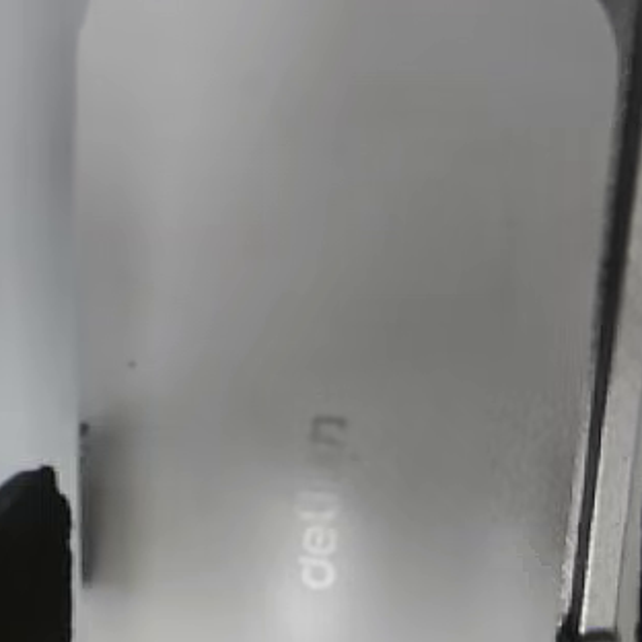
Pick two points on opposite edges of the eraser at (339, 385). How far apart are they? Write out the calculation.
Physical size ≈ 6.1 cm
Edges: (83, 385), (585, 385)
Apparent size = 585 - 83 = 502 px
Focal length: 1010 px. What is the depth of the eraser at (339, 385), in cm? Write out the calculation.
Distance from the camera = focal length * physical size / apparent size = 1010 * 6.1 / 502 = 12.3 cm
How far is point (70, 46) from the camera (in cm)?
14.3
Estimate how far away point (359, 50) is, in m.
0.116
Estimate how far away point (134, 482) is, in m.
0.126
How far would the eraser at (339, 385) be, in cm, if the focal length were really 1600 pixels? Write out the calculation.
Distance from the camera = focal length * physical size / apparent size = 1600 * 6.1 / 502 = 19.4 cm
